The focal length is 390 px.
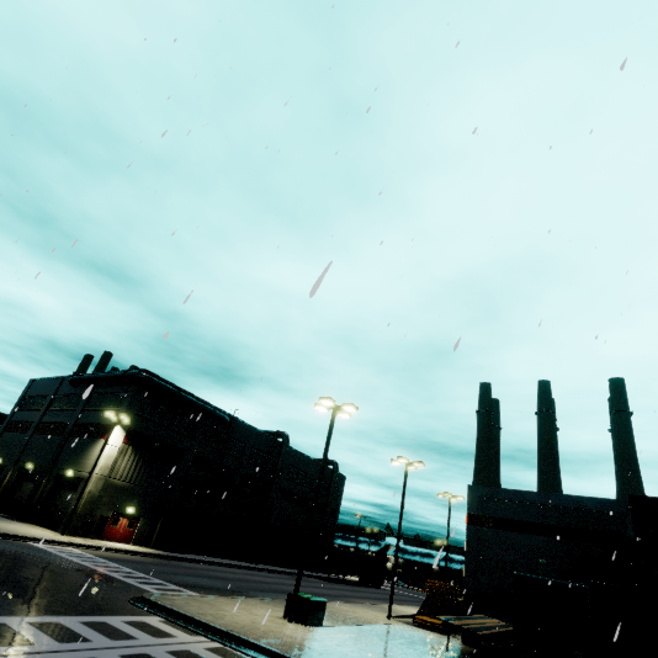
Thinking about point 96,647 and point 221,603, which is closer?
point 96,647

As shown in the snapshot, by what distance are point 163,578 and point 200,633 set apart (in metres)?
12.1

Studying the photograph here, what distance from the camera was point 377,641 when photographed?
16.3 metres

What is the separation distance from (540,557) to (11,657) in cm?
3413

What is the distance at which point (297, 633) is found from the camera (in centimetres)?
1433

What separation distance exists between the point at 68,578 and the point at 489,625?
2012cm

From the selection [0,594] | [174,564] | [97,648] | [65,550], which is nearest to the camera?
[97,648]

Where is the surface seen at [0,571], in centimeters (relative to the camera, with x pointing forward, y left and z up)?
(1543, 1302, -976)

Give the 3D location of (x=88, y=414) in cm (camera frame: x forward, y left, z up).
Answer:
(3976, 2412, -899)

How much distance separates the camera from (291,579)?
39.2 meters

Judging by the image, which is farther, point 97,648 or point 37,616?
point 37,616

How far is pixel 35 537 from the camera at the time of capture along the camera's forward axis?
25586 mm

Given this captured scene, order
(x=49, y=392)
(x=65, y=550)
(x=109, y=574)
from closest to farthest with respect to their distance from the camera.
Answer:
(x=109, y=574), (x=65, y=550), (x=49, y=392)

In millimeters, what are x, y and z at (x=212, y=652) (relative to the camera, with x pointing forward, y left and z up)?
(10995, 3377, -9511)

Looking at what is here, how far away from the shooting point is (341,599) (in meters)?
31.5

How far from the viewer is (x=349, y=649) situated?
44.5 ft

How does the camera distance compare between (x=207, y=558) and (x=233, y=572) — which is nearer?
(x=233, y=572)

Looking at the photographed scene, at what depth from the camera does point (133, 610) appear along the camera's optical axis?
13.8m

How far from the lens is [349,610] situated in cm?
2375

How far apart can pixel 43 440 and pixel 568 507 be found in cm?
5068

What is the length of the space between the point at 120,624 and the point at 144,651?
2.60 meters

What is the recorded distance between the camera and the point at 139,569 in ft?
77.5

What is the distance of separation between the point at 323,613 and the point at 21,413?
48210 mm
